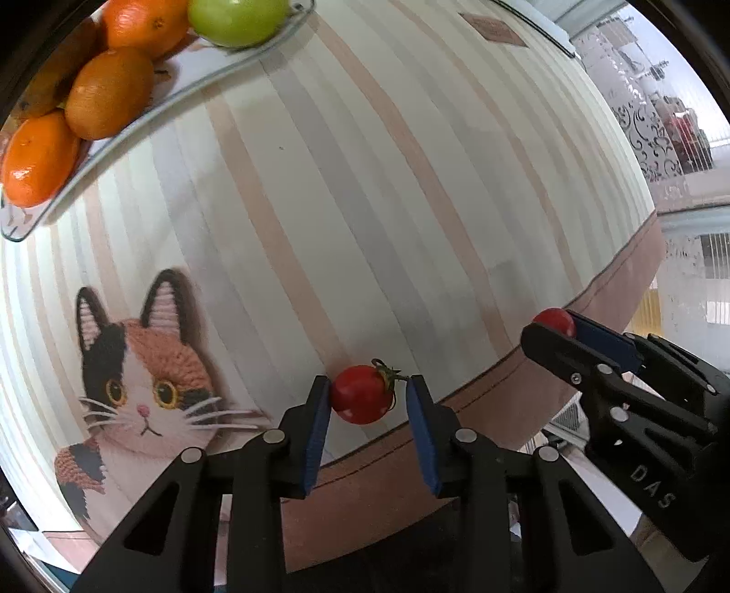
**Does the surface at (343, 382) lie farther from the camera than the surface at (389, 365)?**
No

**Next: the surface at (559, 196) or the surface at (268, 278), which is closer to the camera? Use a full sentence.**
Of the surface at (559, 196) and the surface at (268, 278), the lower depth value goes to the surface at (268, 278).

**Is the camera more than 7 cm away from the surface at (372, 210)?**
Yes

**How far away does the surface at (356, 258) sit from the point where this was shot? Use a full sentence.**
Relative to the camera, the surface at (356, 258) sits at a depth of 13.9 cm.

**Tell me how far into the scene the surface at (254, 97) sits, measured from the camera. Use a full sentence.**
Relative to the camera, the surface at (254, 97) sits at a depth of 12.3 cm.

